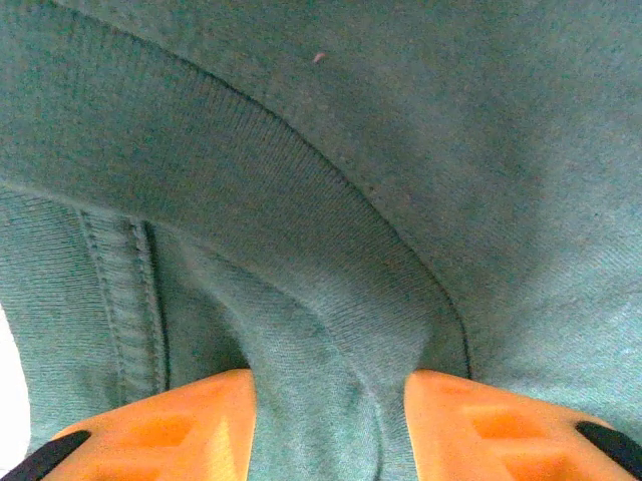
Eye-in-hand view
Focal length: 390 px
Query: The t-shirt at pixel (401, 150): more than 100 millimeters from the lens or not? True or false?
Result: False
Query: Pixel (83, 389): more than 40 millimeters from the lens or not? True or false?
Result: True
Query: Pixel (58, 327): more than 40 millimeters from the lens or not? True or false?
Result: True
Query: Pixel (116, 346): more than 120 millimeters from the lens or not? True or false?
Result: False
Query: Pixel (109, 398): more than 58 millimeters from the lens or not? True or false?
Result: True
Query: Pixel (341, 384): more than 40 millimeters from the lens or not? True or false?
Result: True
